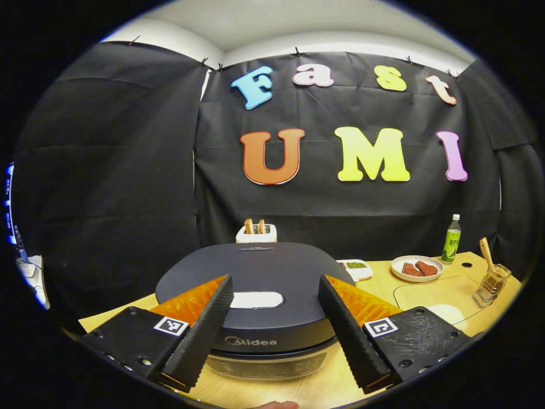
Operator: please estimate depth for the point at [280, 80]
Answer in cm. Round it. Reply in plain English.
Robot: From the lens, the point at [280, 80] is about 82 centimeters away.
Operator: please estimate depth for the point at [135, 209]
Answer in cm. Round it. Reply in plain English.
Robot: From the lens, the point at [135, 209] is about 65 centimeters away.
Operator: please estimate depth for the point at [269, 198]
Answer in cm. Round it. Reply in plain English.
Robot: From the lens, the point at [269, 198] is about 85 centimeters away.
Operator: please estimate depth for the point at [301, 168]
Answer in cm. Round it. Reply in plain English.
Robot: From the lens, the point at [301, 168] is about 81 centimeters away.
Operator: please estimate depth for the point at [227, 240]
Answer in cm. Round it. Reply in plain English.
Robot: From the lens, the point at [227, 240] is about 92 centimeters away.
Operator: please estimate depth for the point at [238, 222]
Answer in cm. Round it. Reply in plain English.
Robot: From the lens, the point at [238, 222] is about 88 centimeters away.
